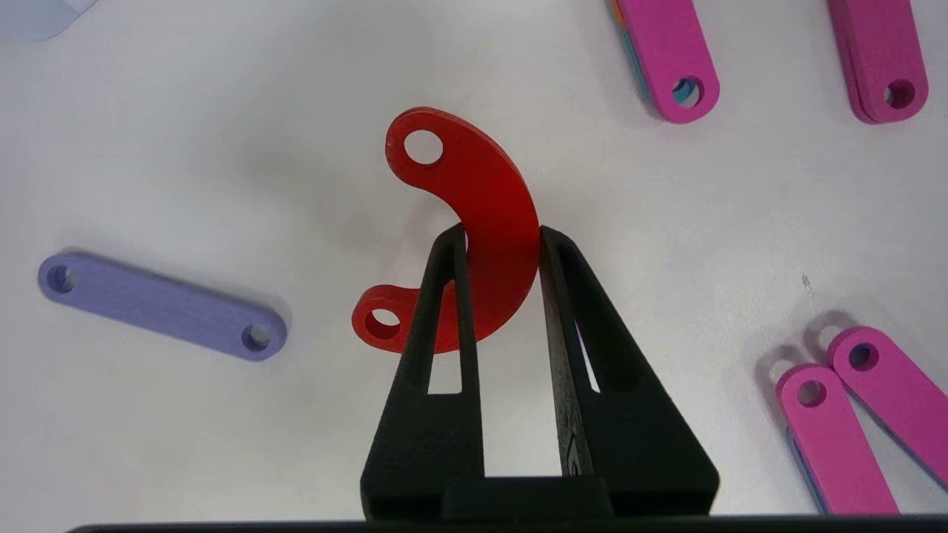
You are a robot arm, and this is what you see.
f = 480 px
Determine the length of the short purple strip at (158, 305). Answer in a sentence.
I'd guess 91 millimetres.
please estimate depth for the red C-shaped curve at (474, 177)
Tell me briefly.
About 122 millimetres from the camera.
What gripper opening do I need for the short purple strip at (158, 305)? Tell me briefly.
Probably around 20 millimetres.
